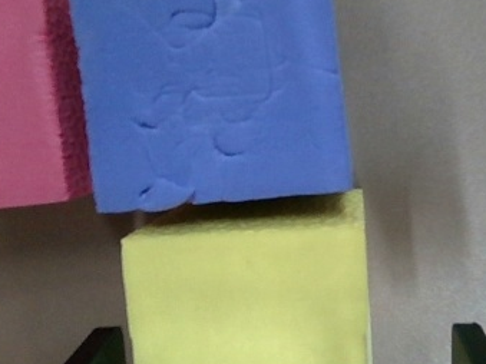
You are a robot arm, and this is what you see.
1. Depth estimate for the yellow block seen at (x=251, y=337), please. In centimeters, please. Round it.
14 cm or so.
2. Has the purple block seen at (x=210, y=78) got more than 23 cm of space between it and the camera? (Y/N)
N
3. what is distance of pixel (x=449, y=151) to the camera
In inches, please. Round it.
It's roughly 7 in from the lens.
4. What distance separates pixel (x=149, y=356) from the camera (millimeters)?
Pixel (x=149, y=356) sits about 146 mm away.
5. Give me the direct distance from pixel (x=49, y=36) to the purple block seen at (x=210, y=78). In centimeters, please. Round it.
~4 cm
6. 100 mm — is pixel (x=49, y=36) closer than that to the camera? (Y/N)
N
